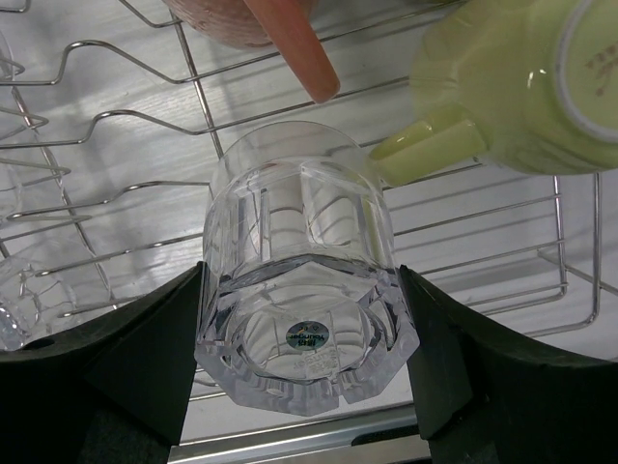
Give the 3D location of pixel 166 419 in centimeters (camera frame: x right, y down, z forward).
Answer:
(-4.2, 5.3, 10.5)

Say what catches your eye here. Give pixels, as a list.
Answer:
- clear faceted tumbler [299, 242]

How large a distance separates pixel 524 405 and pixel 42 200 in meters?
0.315

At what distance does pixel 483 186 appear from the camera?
254 mm

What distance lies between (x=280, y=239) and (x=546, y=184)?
8.56 inches

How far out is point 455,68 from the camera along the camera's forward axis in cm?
13.3

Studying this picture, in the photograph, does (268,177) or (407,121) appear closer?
(268,177)

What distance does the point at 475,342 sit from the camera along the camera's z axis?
7.7 centimetres

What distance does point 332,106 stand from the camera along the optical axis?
0.241 metres

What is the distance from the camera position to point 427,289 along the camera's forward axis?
0.117 metres

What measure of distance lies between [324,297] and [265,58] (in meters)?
0.177

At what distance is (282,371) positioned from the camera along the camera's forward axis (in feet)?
0.386

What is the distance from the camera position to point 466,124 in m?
0.136

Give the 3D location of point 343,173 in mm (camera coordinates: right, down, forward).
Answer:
(9, -20, 135)

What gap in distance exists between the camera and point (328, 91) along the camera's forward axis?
164mm

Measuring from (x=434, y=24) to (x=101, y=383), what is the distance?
242 mm

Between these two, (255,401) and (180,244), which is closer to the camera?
(255,401)

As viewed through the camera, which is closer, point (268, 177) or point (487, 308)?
point (268, 177)
